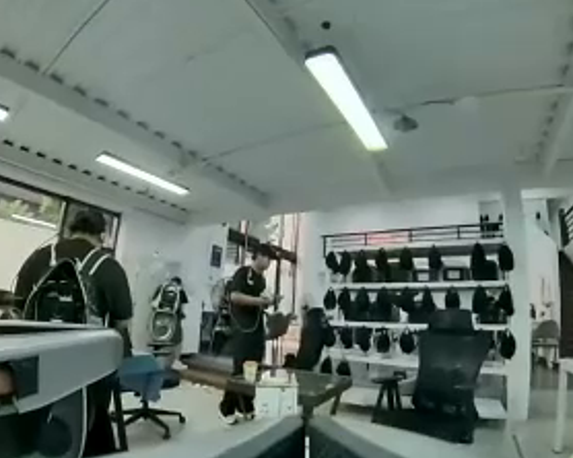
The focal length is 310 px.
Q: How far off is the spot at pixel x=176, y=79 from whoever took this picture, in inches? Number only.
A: 98.3
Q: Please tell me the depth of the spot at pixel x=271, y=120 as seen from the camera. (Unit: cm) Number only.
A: 303.6
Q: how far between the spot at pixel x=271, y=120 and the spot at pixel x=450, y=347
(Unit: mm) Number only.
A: 2541
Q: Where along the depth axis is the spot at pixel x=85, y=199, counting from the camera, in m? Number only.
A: 4.491
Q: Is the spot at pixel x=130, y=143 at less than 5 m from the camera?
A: yep
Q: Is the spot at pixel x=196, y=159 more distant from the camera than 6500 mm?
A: nope
